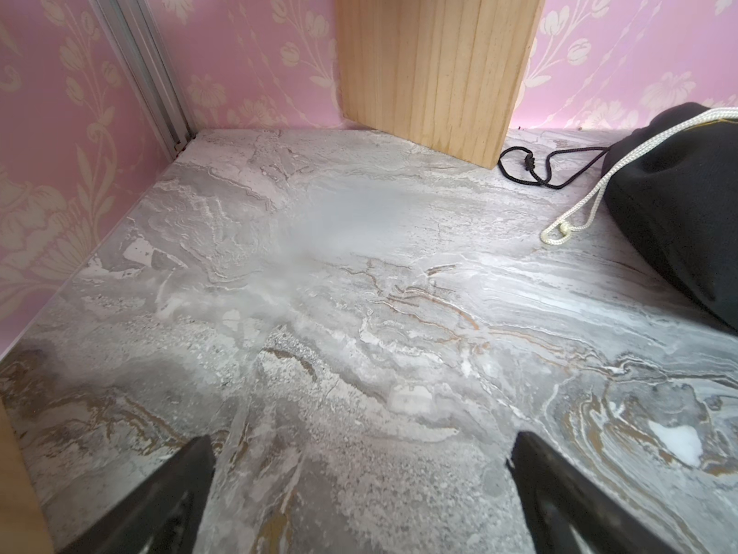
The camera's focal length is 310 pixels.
* **the black pouch near [716, 231] distance along gripper axis:** 79 millimeters.
* **jaw alignment to the black pouch near [716, 231]:** Right: 170 millimeters, up: 37 millimeters.
